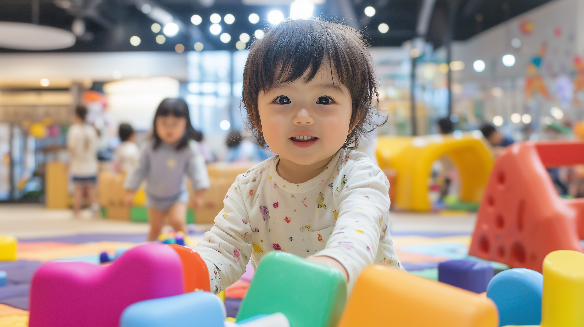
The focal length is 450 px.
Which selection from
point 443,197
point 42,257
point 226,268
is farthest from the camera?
point 443,197

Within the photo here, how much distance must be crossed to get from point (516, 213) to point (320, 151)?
1483mm

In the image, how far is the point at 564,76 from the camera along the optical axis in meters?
6.11

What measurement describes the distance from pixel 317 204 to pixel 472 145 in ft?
14.0

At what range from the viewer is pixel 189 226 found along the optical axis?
12.1 ft

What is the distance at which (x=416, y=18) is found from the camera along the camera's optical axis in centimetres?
793

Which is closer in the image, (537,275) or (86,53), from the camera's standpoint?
(537,275)

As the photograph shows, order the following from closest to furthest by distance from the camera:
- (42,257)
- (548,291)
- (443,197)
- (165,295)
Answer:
1. (165,295)
2. (548,291)
3. (42,257)
4. (443,197)

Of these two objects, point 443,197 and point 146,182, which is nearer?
point 146,182

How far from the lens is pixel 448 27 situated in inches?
267

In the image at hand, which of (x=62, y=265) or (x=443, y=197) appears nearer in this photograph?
(x=62, y=265)

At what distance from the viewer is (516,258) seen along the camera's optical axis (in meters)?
1.91

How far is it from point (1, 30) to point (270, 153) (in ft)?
19.7

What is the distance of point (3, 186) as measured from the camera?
7242mm

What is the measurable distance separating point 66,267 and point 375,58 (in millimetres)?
7654

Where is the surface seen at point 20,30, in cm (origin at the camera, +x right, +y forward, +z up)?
(-346, 572, 170)

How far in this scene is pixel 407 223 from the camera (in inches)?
157

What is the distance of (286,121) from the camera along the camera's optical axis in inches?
30.6

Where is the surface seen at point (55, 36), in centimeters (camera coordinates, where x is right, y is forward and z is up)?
(-323, 612, 173)

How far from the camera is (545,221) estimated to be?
1738 mm

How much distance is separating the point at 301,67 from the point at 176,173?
1932 millimetres

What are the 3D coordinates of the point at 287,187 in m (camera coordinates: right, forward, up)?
(-0.01, 0.88, -0.05)

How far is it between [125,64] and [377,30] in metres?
4.76
